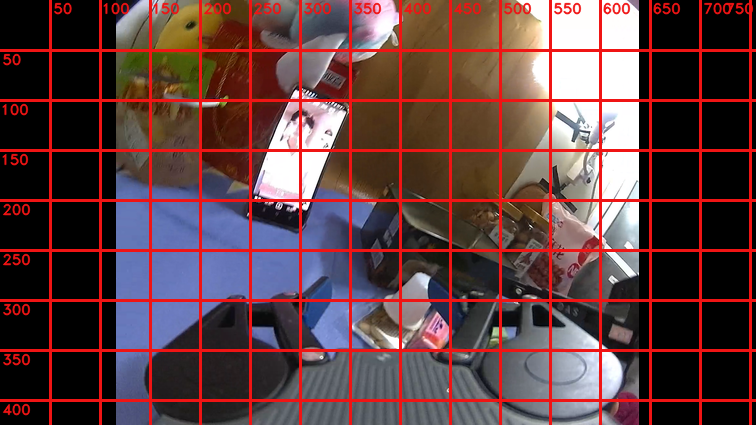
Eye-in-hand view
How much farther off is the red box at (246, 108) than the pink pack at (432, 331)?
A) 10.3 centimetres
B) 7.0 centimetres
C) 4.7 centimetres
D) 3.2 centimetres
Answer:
C) 4.7 centimetres
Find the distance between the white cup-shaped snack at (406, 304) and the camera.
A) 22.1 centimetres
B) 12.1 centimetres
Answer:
A) 22.1 centimetres
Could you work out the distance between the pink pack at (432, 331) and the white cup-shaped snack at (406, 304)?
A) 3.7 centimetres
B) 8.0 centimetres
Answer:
A) 3.7 centimetres
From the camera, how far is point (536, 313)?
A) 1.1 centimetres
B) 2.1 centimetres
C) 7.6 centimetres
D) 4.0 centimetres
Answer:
C) 7.6 centimetres
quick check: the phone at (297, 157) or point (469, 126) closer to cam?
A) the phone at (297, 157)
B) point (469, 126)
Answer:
A) the phone at (297, 157)
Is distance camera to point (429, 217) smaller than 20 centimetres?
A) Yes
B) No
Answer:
B) No
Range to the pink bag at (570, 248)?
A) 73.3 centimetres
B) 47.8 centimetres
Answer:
B) 47.8 centimetres
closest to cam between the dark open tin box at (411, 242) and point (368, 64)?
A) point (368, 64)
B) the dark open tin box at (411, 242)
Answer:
B) the dark open tin box at (411, 242)
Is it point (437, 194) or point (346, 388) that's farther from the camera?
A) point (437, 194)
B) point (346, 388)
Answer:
A) point (437, 194)
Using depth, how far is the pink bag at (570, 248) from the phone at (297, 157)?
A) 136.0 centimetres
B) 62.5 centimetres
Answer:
B) 62.5 centimetres
